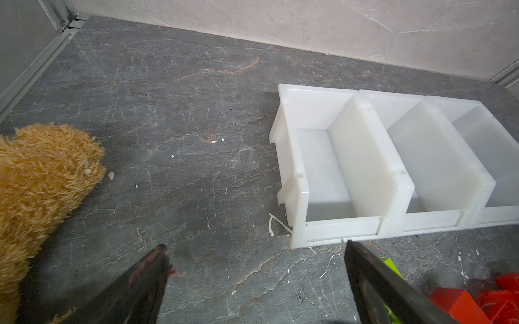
The gripper's vertical error to the brown plush toy @ 51,169, expressed in its own frame, is 1.5 cm up.
Moving straight along its axis, the tool tip reaches the level of the brown plush toy @ 51,169 after 6.0 cm.
The side of the gripper that the brown plush toy @ 51,169 is on is the left.
